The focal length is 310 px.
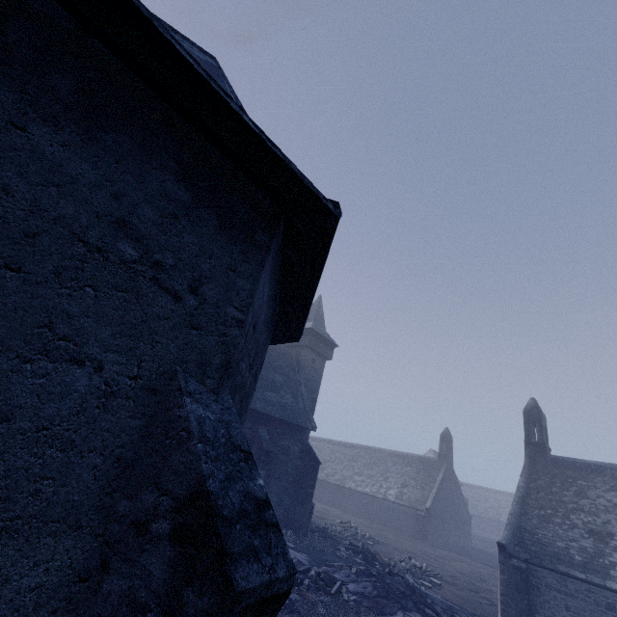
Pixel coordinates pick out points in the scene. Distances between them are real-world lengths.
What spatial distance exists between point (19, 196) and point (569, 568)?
23933 millimetres

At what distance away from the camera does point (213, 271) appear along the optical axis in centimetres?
297

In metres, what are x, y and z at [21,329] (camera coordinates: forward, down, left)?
(1.94, 0.13, 1.80)

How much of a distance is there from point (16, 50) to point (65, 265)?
152cm

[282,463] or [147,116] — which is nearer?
[147,116]

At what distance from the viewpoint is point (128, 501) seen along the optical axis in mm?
2121

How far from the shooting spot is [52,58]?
2.28 meters

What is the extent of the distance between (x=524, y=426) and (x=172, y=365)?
2872 cm

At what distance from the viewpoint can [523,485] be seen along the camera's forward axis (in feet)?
66.8

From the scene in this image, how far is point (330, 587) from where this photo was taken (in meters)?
13.1

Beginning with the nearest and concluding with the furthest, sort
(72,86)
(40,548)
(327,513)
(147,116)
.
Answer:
(40,548), (72,86), (147,116), (327,513)

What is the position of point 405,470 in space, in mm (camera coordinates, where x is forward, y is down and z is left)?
(41281, 21737, -12965)

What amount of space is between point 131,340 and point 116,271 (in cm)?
55

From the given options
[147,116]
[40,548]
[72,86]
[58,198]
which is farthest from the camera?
[147,116]

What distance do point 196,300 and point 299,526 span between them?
23.0 m

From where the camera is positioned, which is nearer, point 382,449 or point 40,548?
point 40,548

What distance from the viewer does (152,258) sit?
2.58 meters

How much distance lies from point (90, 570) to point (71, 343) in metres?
1.47

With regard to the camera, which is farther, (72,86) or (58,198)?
(72,86)

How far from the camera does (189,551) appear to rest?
5.89 ft

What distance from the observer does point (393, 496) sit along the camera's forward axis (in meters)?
37.5

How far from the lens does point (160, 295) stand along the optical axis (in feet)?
8.46

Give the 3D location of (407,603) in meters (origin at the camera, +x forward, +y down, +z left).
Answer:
(12.89, 12.35, -4.13)
